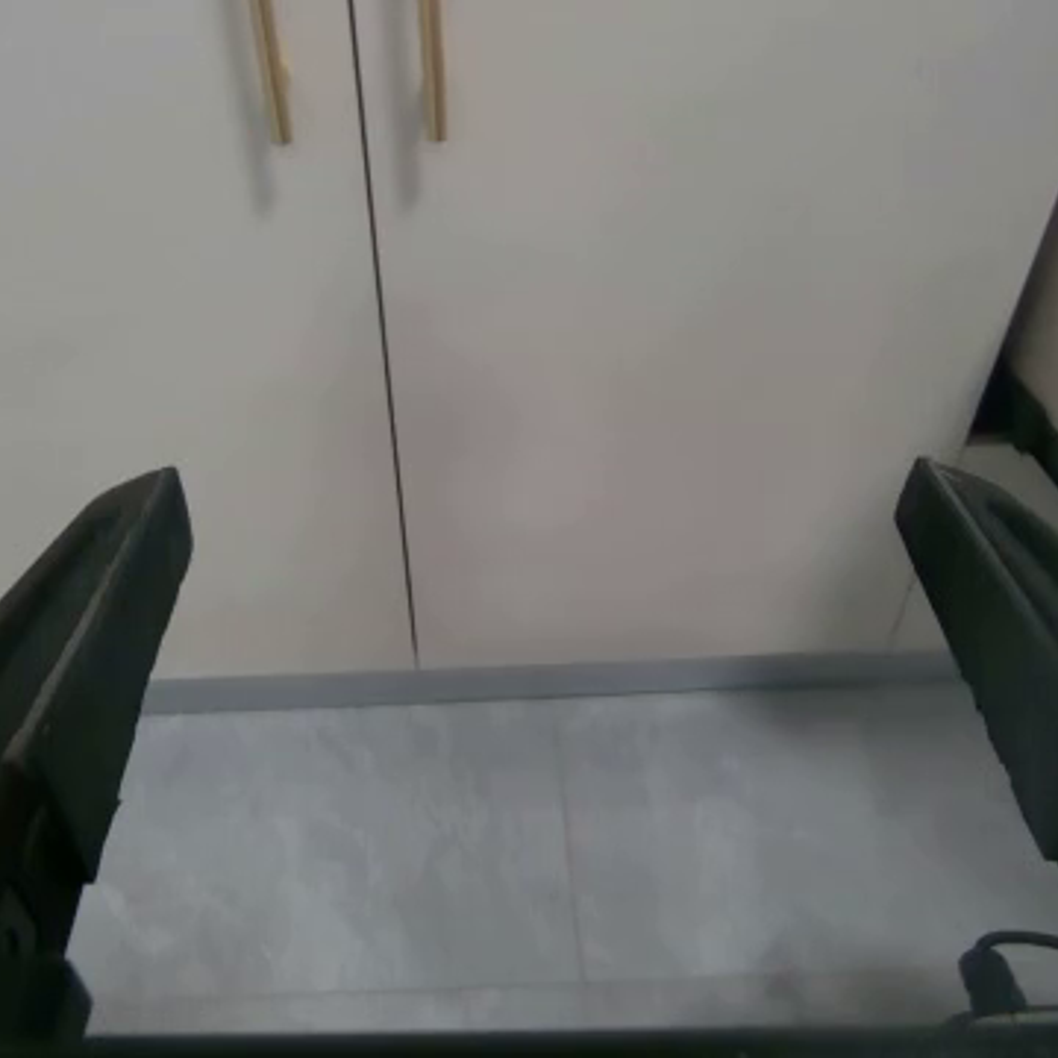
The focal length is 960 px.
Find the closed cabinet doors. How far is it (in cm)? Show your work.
Pixel: (512, 324)
Endpoints: (386, 332), (1003, 332)
Span in the image = 1003 − 386 = 617 px
Actual span ≈ 41.8 cm
Depth = focal length × actual span / span in the image = 960 × 41.8 / 617 = 65.0 cm
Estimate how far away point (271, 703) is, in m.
0.966
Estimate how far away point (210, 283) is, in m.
0.586
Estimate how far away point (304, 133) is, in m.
0.531
